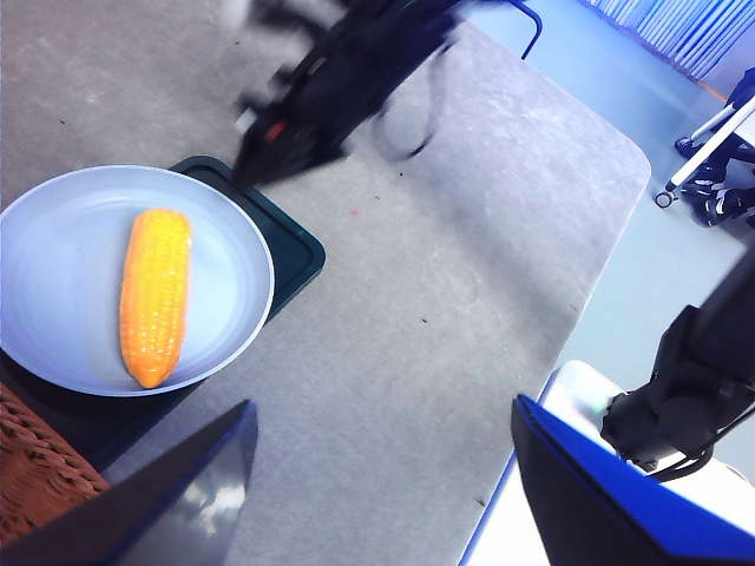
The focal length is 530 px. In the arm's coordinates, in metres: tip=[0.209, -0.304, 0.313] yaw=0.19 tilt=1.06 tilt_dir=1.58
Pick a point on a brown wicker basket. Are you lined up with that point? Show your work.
Brown wicker basket: pixel (45, 478)
Where the gripper would land if lowered straight down: below the image
Offset right in the image ~ -0.127 m
Offset up in the image ~ 0.049 m
Image right, in the arm's axes = (cos(yaw), sin(yaw)) = (cos(0.19), sin(0.19)) = (0.982, 0.189)
Image up, in the arm's axes = (-sin(yaw), cos(yaw)) = (-0.189, 0.982)
Move = offset right * image right + offset up * image up = -0.127 * (0.982, 0.189) + 0.049 * (-0.189, 0.982) = (-0.134, 0.024) m
Goal = tip + move = (0.209, -0.304) + (-0.134, 0.024) = (0.075, -0.280) m
Distance to move = sqrt((-0.134)**2 + 0.024**2) = 0.136 m
Lined up (within 0.02 m)? 0.136 >= 0.02, so no
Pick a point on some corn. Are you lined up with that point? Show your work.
Corn: pixel (156, 268)
Where the gripper would land if lowered straight down: below the image
Offset right in the image ~ -0.110 m
Offset up in the image ~ 0.215 m
Image right, in the arm's axes = (cos(yaw), sin(yaw)) = (cos(0.19), sin(0.19)) = (0.982, 0.189)
Image up, in the arm's axes = (-sin(yaw), cos(yaw)) = (-0.189, 0.982)
Move = offset right * image right + offset up * image up = -0.110 * (0.982, 0.189) + 0.215 * (-0.189, 0.982) = (-0.149, 0.190) m
Goal = tip + move = (0.209, -0.304) + (-0.149, 0.190) = (0.060, -0.114) m
Distance to move = sqrt((-0.149)**2 + 0.190**2) = 0.241 m
Lined up (within 0.02 m)? 0.241 >= 0.02, so no
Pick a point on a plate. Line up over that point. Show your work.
Plate: pixel (66, 230)
Where the gripper would land if lowered straight down: below the image
Offset right in the image ~ -0.189 m
Offset up in the image ~ 0.253 m
Image right, in the arm's axes = (cos(yaw), sin(yaw)) = (cos(0.19), sin(0.19)) = (0.982, 0.189)
Image up, in the arm's axes = (-sin(yaw), cos(yaw)) = (-0.189, 0.982)
Move = offset right * image right + offset up * image up = -0.189 * (0.982, 0.189) + 0.253 * (-0.189, 0.982) = (-0.233, 0.213) m
Goal = tip + move = (0.209, -0.304) + (-0.233, 0.213) = (-0.024, -0.091) m
Distance to move = sqrt((-0.233)**2 + 0.213**2) = 0.316 m
Lined up before moving (within 0.02 m)? 0.316 >= 0.02, so no
